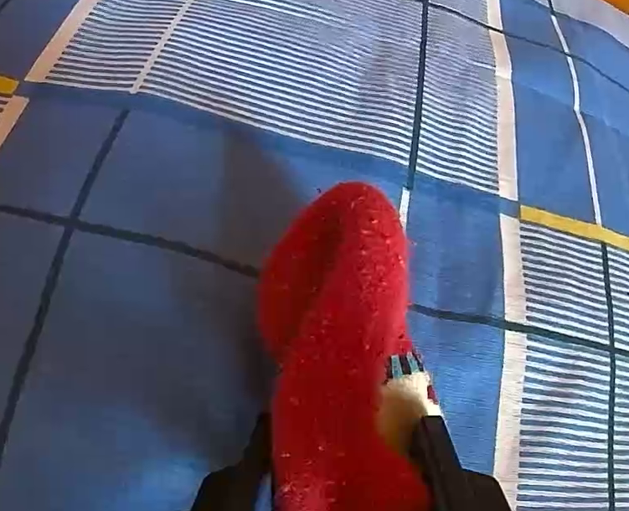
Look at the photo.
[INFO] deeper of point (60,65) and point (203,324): point (60,65)
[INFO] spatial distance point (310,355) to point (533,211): 0.112 metres
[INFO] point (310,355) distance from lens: 0.104 metres
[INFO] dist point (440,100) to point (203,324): 0.125 metres
